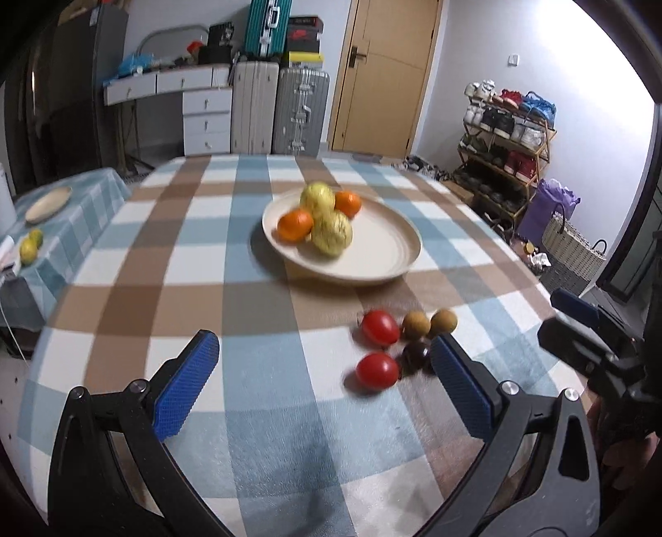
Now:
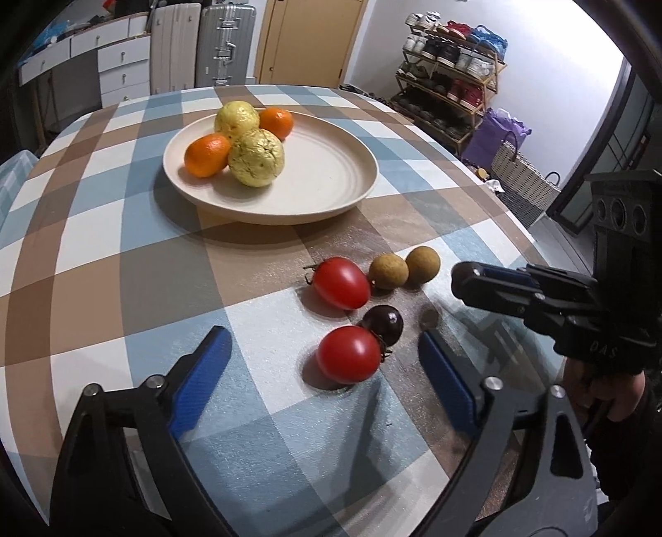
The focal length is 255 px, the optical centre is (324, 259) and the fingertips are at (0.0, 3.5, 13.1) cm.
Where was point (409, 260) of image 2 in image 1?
[433, 318]
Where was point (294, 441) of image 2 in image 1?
[328, 424]
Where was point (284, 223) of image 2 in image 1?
[348, 283]
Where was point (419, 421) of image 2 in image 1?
[420, 432]
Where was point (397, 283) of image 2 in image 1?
[421, 333]
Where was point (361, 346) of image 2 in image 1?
[386, 366]
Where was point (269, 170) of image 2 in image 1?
[341, 244]
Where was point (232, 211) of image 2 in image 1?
[311, 269]
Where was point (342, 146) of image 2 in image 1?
[397, 227]
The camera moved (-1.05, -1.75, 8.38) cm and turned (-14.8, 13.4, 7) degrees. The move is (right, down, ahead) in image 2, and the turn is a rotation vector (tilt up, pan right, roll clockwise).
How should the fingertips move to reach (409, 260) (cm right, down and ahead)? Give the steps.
In image 1: (433, 318)
Lens distortion: too large to triangulate
Depth ≈ 20.2 cm
Right of the camera ≈ 7.0 cm
Down from the camera ≈ 0.1 cm
From the fingertips = (right, down, depth) - fingertips = (7.0, 0.1, 20.2) - (0.0, 3.5, 13.1) = (7.0, -3.4, 7.1) cm
Between the fingers? no
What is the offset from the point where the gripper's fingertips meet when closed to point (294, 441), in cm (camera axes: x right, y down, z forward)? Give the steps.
In image 1: (328, 424)
Lens distortion: significant, but it mostly cancels in the depth
Corrected for the turn = (328, 424) rotated by (14.8, -13.4, -7) degrees = (285, 346)
Parallax in y = 346 - 441 = -95 px
Pixels from centre = 346 - 259 = 87 px
Depth = (focal length · move down - pixels from centre · move ahead) / parallax = (255 · (-1.75) - 87 · 8.38) / (-95) = (-446.25 - 729.06) / (-95) = -1175.31 / (-95) = 12.4 cm
Right of the camera ≈ -1.8 cm
Down from the camera ≈ 11.0 cm
From the fingertips = (right, down, depth) - fingertips = (-1.8, 11.0, 12.4) - (0.0, 3.5, 13.1) = (-1.8, 7.5, -0.7) cm
Between the fingers? no
